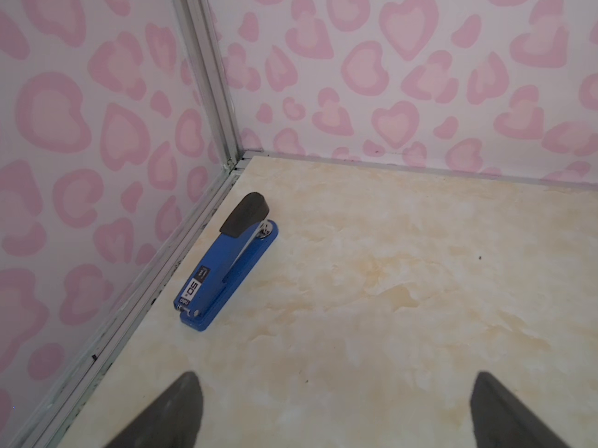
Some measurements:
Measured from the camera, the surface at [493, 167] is 0.463 metres away.
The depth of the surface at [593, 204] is 0.380 metres.
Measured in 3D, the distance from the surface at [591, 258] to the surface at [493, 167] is 0.186 metres.
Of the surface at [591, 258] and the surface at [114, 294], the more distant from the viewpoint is the surface at [114, 294].
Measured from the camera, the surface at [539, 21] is 0.334 metres away.
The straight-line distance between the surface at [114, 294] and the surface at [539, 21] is 0.610 metres.
